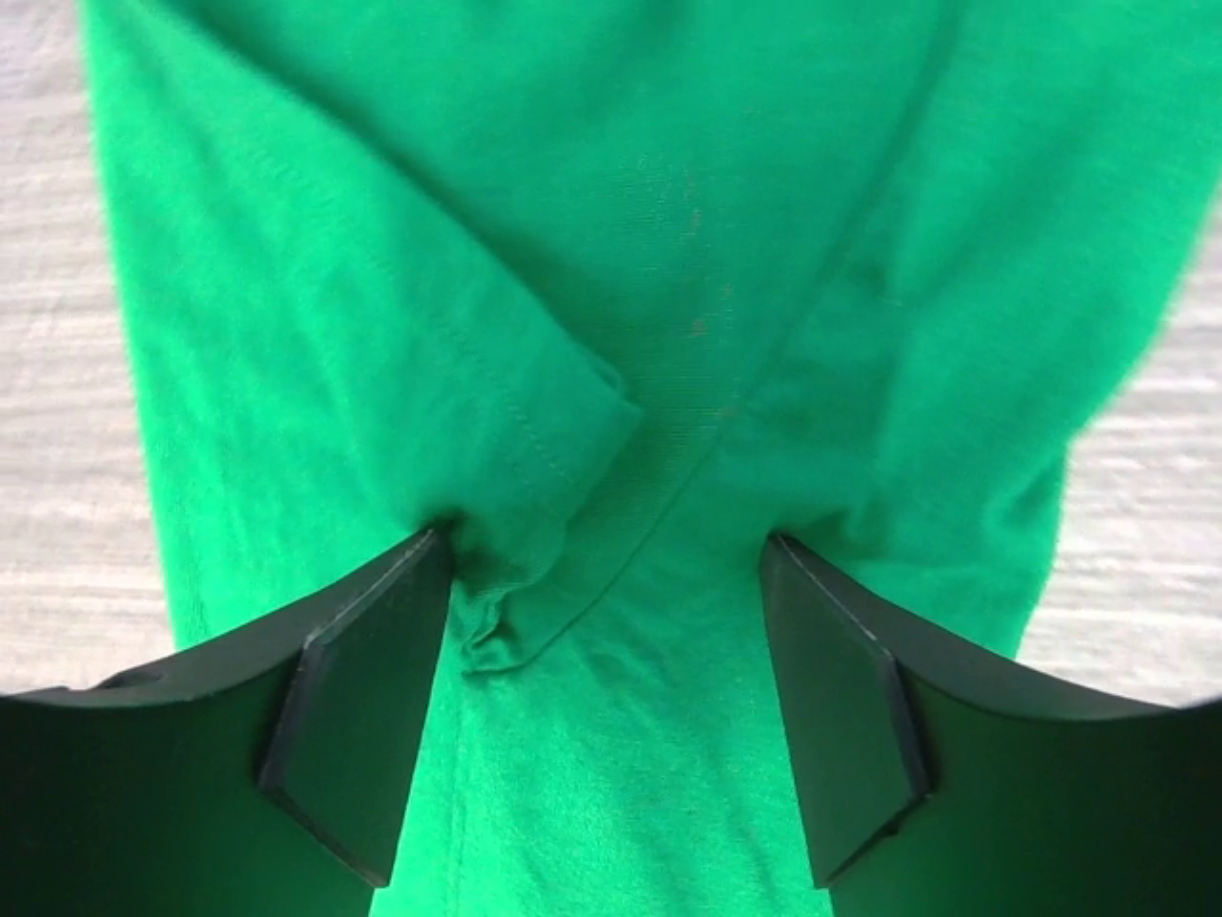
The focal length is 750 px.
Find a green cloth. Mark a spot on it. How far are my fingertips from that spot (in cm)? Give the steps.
Where the fingertips would meet: pixel (599, 548), depth ≈ 14.9 cm
Green cloth: pixel (631, 287), depth ≈ 13.9 cm
Forward = object depth − fingertip depth = 13.9 − 14.9 = -1.0 cm
Right of the fingertips ≈ 0.6 cm
Down from the fingertips ≈ -4.9 cm
Distance = √(forward² + right² + down²) = √((-1.0)² + 0.6² + (-4.9)²) = 5.0 cm
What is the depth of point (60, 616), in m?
0.20
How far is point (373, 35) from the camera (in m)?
0.14
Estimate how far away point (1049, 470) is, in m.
0.14
